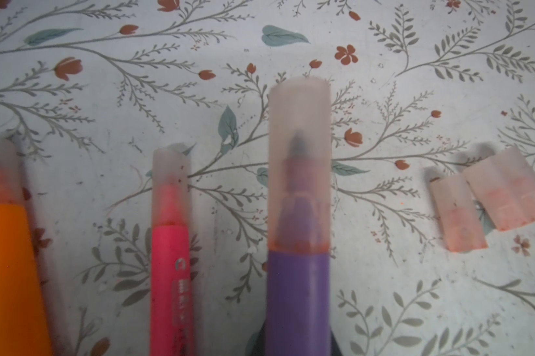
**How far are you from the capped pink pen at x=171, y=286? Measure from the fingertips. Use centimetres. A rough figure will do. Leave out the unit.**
5

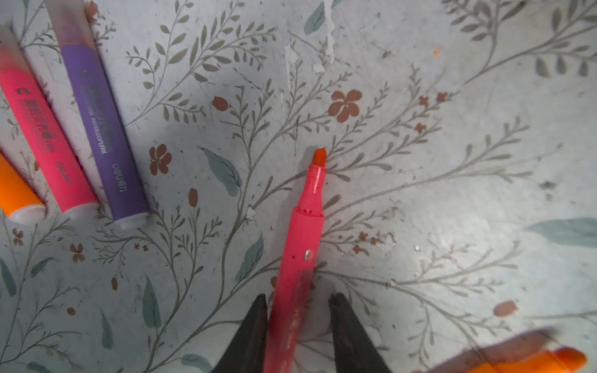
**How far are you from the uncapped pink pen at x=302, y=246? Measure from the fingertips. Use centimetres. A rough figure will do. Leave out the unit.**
3

